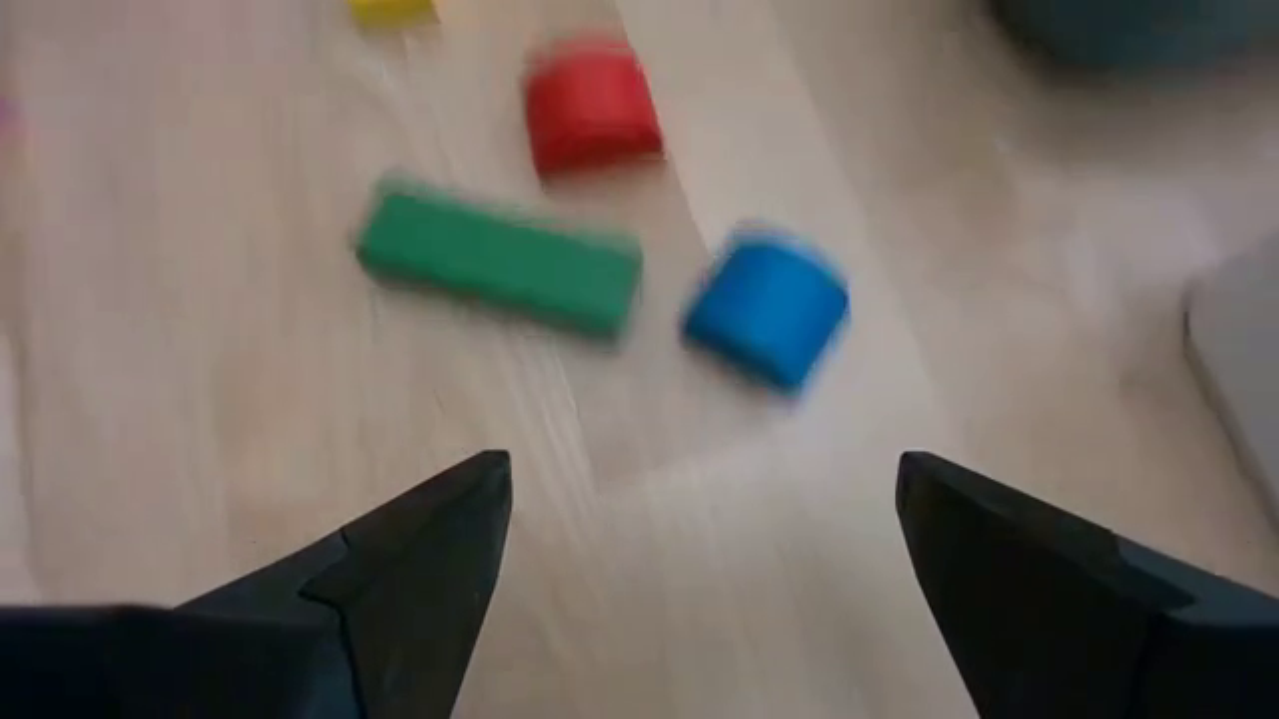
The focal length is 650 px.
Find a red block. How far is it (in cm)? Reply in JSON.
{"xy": [592, 110], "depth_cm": 17.2}
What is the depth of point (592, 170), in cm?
18.7
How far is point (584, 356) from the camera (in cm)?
17.4
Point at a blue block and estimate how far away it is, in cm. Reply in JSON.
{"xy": [766, 310], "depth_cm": 15.6}
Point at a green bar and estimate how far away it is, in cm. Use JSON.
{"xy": [500, 260], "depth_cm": 16.7}
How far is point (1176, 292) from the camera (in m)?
0.178
